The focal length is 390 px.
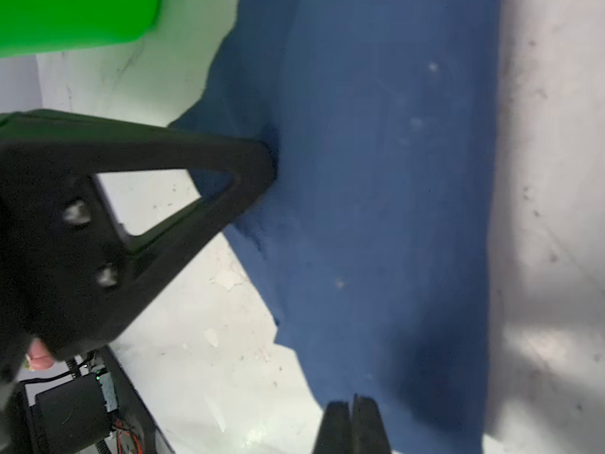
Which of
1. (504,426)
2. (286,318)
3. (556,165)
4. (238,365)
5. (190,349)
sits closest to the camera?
(556,165)

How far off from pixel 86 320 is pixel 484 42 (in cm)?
13.4

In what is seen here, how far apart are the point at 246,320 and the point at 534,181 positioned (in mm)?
152

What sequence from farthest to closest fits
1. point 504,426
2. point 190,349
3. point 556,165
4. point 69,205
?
1. point 190,349
2. point 69,205
3. point 504,426
4. point 556,165

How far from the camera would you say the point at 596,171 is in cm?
7.1

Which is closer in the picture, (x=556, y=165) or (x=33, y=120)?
(x=556, y=165)

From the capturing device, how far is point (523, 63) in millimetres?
75

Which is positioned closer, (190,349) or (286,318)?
(286,318)

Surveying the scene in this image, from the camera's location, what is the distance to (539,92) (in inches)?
2.93

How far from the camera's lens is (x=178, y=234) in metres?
0.141

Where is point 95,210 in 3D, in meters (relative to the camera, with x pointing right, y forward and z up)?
(-0.063, 0.130, 0.005)

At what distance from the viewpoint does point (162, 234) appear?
0.147 metres

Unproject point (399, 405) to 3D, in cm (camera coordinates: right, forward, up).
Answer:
(3.0, 12.0, -5.0)

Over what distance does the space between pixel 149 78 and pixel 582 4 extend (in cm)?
23.5

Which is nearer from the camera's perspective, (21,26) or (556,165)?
(556,165)

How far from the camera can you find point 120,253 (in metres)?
0.136

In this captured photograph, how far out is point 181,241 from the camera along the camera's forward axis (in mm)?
140

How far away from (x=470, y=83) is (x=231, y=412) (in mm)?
211

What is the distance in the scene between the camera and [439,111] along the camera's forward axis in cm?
8.5

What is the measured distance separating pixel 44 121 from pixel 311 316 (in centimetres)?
10.2

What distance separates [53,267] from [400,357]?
10.4 centimetres

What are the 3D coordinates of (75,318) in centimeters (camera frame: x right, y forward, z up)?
(-6.8, 13.2, -2.5)

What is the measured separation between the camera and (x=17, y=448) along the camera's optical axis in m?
0.364
